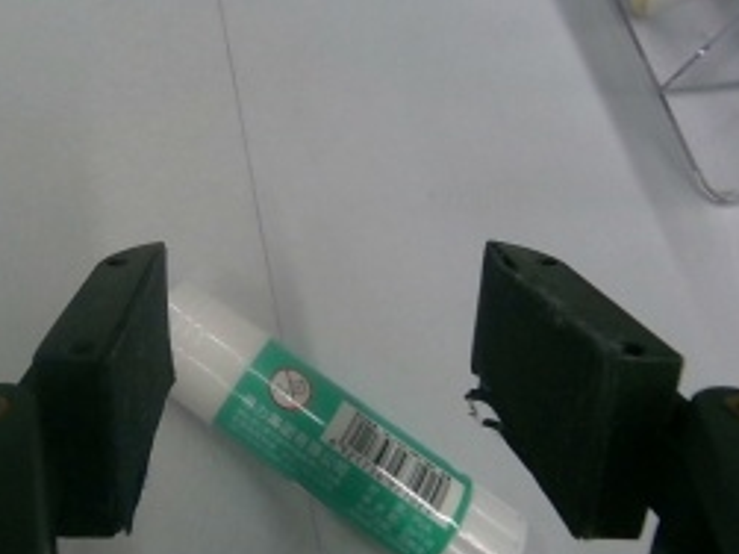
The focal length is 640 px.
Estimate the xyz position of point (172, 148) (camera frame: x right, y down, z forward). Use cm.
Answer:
(-5.9, -3.9, 18.5)

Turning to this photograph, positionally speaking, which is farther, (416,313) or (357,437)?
(416,313)

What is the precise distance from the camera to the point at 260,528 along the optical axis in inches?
6.18

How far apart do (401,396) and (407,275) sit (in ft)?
0.11

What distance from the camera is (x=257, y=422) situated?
14.4cm

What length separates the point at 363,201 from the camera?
193mm

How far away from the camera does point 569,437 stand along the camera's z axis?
82 mm

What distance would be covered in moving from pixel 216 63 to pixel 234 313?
92 millimetres

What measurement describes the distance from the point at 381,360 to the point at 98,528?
114 millimetres

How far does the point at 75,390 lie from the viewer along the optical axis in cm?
6.6

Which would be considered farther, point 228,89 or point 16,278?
point 228,89

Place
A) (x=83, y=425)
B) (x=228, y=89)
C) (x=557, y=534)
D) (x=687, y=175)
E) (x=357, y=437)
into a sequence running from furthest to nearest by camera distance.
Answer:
1. (x=687, y=175)
2. (x=228, y=89)
3. (x=557, y=534)
4. (x=357, y=437)
5. (x=83, y=425)

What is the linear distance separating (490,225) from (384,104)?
0.05 metres

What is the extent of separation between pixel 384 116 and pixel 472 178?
34 mm

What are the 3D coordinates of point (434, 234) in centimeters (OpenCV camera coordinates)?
(1.8, -1.3, 19.5)

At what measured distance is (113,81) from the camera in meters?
0.19

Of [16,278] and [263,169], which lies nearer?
[16,278]

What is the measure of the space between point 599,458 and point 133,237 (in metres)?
0.14

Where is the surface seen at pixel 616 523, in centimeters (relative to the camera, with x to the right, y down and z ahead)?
(2.8, 2.8, 8.0)

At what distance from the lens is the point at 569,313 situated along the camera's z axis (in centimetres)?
8.2

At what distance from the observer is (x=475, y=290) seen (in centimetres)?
19.2

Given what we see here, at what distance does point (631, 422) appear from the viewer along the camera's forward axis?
0.249 ft

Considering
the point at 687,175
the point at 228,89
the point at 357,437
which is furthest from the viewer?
the point at 687,175
